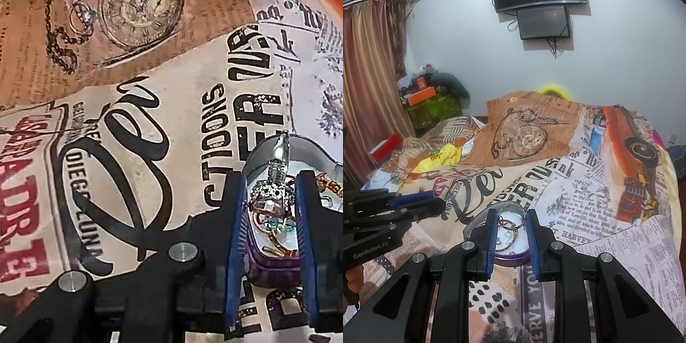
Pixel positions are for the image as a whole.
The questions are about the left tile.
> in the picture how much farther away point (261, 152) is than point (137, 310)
16.1 cm
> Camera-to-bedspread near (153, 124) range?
31.1 cm
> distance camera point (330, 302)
6.9 cm
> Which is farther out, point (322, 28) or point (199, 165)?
point (322, 28)
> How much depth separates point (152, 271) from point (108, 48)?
39.2 cm
